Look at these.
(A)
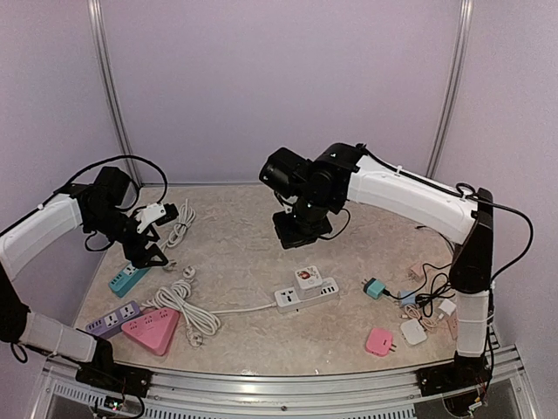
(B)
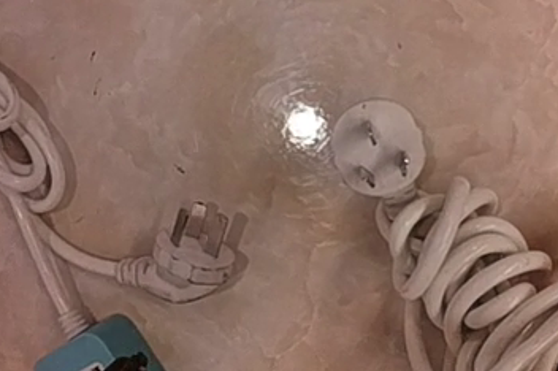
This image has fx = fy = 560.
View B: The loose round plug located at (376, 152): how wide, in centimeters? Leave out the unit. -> 3.5
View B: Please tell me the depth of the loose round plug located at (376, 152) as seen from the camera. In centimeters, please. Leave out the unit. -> 19.9
